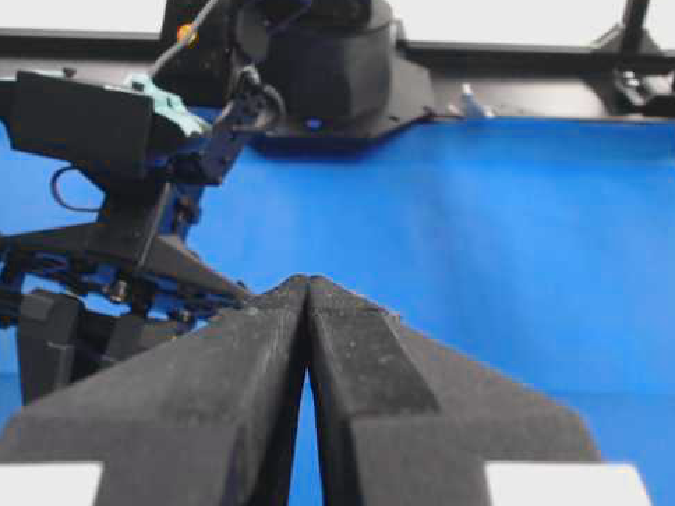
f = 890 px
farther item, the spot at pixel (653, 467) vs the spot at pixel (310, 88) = The spot at pixel (310, 88).
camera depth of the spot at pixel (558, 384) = 51.8 cm.
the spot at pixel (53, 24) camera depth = 90.0 cm.
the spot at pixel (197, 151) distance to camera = 36.0 cm.
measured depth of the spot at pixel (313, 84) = 71.0 cm.
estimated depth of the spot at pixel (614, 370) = 53.2 cm.
